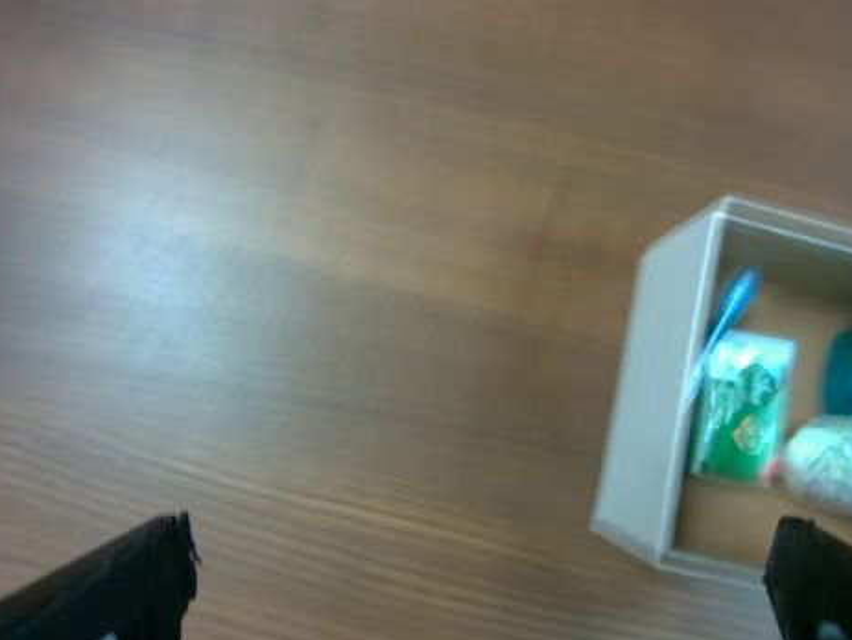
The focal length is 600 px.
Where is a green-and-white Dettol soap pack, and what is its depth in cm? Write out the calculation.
Position in the image: (738, 423)
Endpoints: (730, 481), (753, 335)
Size in the image = √((753 - 730)² + (481 - 335)²) = 148 px
Physical size ≈ 9.6 cm
Depth = focal length × physical size / size in the image = 600 × 9.6 / 148 = 38.9 cm
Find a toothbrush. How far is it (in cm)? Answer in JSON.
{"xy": [744, 288], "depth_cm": 40.8}
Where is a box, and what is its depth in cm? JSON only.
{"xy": [845, 277], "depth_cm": 37.4}
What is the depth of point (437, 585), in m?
0.365
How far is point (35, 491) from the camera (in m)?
0.344
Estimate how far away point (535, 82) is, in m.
0.423
